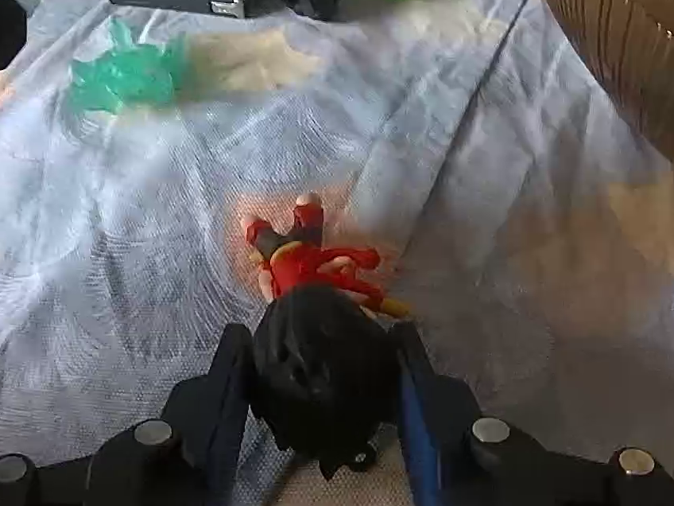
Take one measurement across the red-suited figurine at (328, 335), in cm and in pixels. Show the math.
Actual span ≈ 2.9 cm
Edges: (252, 339), (387, 333)
Span in pixels = √((387 − 252)² + (339 − 333)²) = 135 px
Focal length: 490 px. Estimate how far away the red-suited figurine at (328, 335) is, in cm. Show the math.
Distance from the camera = focal length × actual span ÷ span in pixels = 490 × 2.9 ÷ 135 = 10.5 cm
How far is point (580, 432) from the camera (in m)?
0.110
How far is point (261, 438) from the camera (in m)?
0.115
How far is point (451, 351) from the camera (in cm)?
12.6
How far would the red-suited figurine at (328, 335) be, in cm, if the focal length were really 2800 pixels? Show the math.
Distance from the camera = focal length × actual span ÷ span in pixels = 2800 × 2.9 ÷ 135 = 60.1 cm
